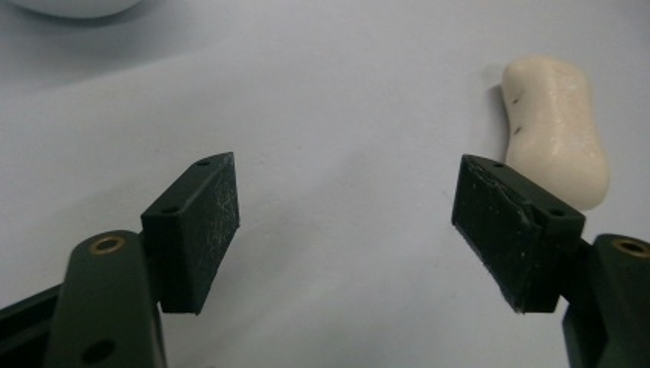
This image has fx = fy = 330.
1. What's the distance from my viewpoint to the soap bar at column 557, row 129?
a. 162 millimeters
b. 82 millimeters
a
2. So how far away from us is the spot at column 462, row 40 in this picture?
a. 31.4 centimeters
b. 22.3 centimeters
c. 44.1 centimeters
b
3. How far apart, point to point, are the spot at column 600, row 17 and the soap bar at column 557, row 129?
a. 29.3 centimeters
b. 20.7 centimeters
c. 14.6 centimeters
b
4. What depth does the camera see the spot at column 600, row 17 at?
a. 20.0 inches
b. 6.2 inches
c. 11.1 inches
c
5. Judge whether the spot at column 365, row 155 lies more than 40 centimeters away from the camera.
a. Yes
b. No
b
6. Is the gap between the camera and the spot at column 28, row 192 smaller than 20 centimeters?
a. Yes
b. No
a
